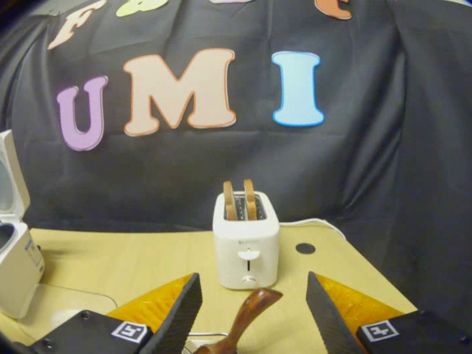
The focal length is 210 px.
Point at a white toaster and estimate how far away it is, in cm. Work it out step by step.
Location: (245, 242)
Endpoints: (213, 236), (279, 236)
Apparent size = 279 - 213 = 66 px
True size ≈ 11.4 cm
Distance from the camera = focal length * true size / apparent size = 210 * 11.4 / 66 = 36.3 cm
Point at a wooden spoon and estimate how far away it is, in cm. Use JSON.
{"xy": [231, 339], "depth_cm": 18.8}
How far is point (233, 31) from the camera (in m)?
0.535
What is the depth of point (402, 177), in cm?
66.2
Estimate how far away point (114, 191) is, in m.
0.652
